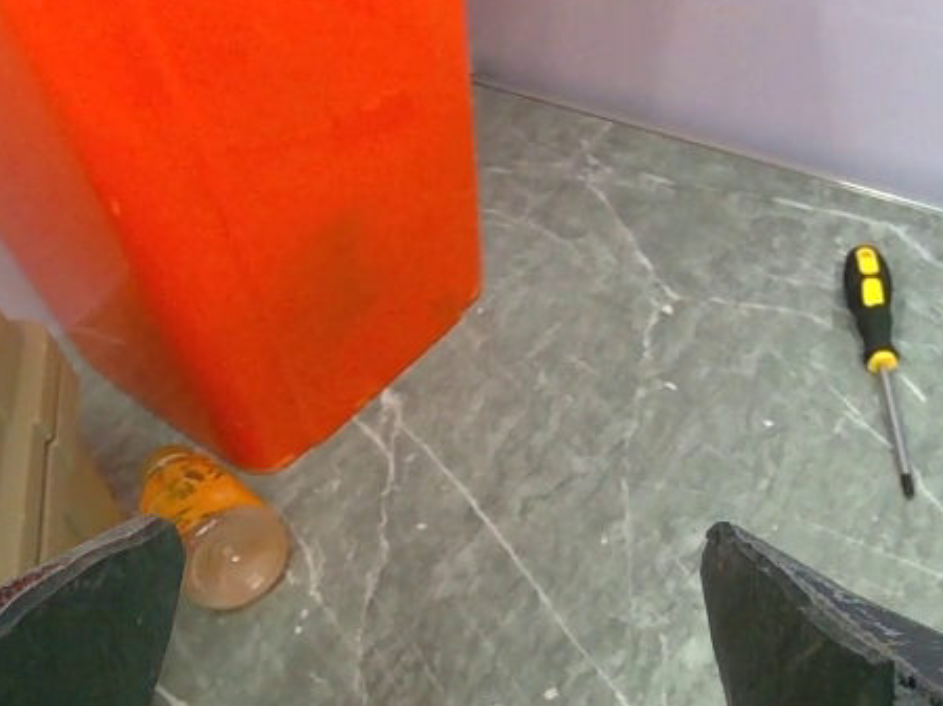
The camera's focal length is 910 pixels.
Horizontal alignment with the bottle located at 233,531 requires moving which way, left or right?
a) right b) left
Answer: b
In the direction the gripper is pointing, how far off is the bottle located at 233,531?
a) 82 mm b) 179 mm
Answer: b
